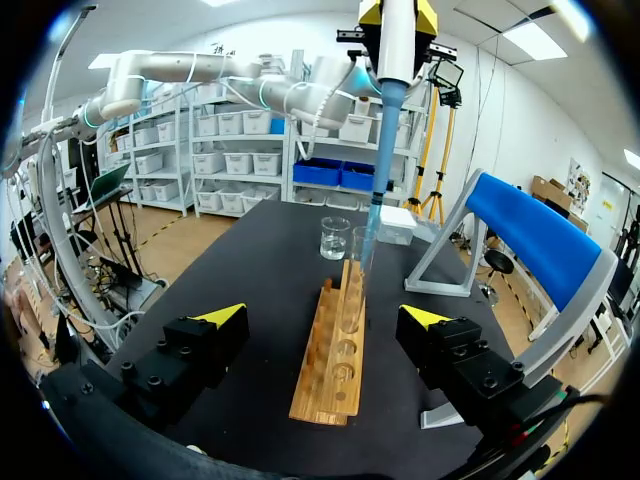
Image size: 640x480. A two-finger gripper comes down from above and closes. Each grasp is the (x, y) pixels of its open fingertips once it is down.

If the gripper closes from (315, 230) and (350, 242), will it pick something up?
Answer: Yes

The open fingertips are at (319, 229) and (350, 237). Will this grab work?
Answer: Yes

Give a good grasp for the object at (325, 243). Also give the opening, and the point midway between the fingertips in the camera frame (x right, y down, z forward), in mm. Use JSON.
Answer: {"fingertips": [[316, 231], [352, 236]], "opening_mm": 84, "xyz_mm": [24, 0, 486]}

